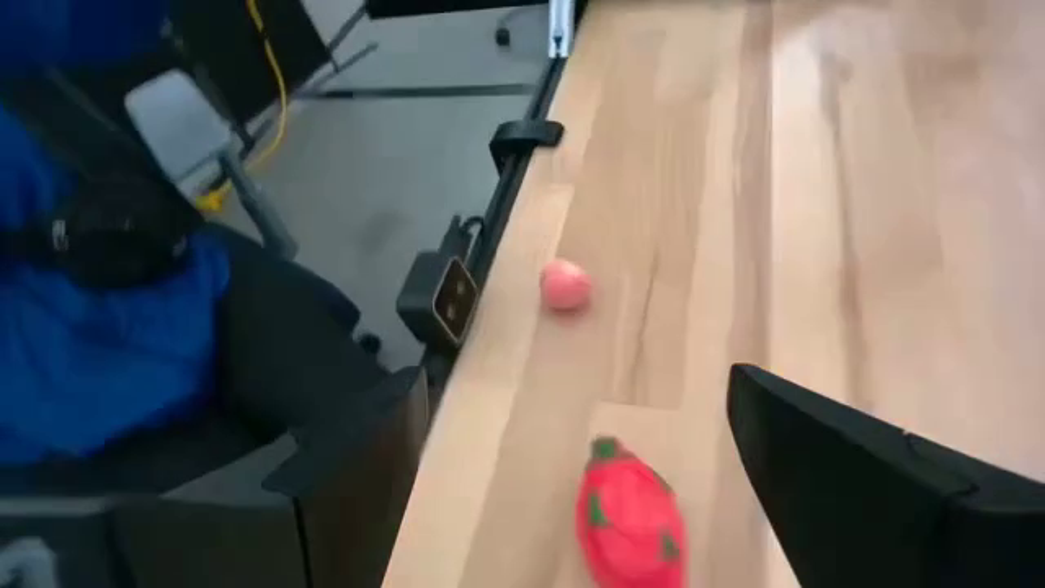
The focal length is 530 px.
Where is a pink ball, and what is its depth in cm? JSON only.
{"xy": [565, 285], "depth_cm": 32.7}
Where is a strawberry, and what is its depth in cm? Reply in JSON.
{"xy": [631, 523], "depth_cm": 21.9}
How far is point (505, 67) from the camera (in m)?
2.043
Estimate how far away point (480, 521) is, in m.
0.278
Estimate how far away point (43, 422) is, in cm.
55.8
